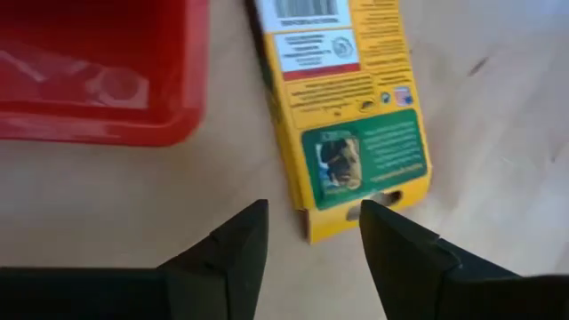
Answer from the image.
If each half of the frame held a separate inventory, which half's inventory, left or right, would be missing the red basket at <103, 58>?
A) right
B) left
A)
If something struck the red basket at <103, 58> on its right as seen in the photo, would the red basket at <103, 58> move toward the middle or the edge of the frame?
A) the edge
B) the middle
A)
